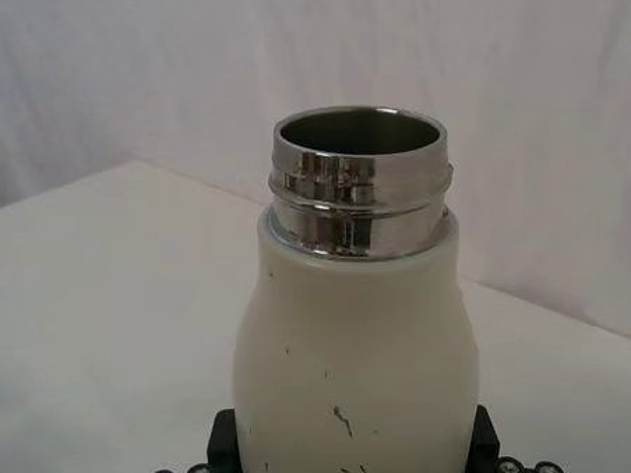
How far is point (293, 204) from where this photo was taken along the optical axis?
0.393 ft

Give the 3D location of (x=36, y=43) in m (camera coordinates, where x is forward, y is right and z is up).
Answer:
(0.766, -0.383, 0.265)

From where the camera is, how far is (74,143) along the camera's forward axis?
817 millimetres

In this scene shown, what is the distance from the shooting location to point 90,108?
0.746 meters

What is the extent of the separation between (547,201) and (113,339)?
34.5cm

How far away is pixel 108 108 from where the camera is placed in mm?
718

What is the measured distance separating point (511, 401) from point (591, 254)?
0.412 feet

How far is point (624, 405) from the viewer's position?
343mm

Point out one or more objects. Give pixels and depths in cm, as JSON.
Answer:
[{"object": "cream-white thermos", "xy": [353, 350], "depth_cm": 12.5}]

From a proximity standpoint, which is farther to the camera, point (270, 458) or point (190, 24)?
point (190, 24)

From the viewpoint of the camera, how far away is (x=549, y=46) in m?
0.355

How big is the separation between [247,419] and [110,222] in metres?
0.519

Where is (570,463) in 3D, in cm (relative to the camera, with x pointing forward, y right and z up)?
(30.6, 14.6, -13.0)

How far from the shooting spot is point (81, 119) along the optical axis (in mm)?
775

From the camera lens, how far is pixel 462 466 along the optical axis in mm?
149

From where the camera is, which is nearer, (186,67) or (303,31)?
(303,31)

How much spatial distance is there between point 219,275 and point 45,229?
0.238 m

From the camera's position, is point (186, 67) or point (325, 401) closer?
point (325, 401)
